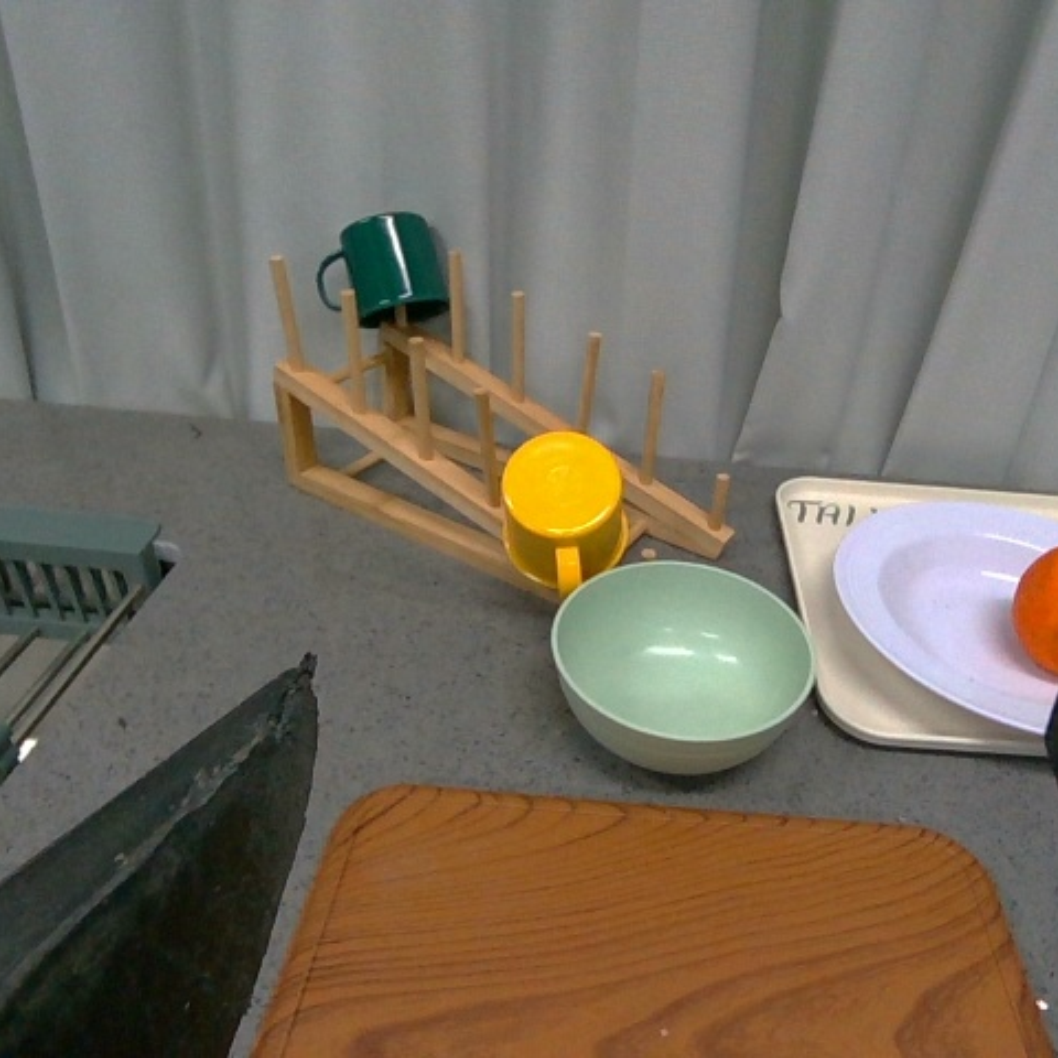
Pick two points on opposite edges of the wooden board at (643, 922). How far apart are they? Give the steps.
Actual size ≈ 30.8 cm
Edges: (300, 922), (1006, 922)
Apparent size = 1006 - 300 = 706 px
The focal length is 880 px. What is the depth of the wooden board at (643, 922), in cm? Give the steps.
Distance = focal length * actual size / apparent size = 880 * 30.8 / 706 = 38.4 cm
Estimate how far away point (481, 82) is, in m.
0.599
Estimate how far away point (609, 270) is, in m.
0.662
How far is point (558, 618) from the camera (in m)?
0.467
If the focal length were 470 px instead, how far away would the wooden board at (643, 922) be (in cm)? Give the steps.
Distance = focal length * actual size / apparent size = 470 * 30.8 / 706 = 20.5 cm
